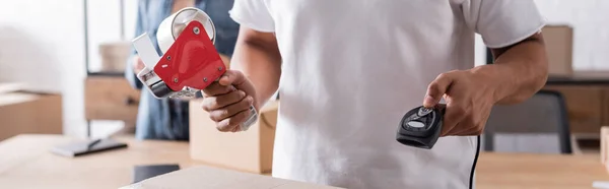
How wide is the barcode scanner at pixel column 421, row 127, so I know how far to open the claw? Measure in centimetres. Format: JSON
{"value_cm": 6.6}
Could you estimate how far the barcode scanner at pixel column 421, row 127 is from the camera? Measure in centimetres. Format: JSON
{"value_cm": 168.8}
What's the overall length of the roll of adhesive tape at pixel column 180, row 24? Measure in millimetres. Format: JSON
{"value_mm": 93}
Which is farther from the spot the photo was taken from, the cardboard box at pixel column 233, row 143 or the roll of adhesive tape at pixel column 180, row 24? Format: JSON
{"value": "cardboard box"}
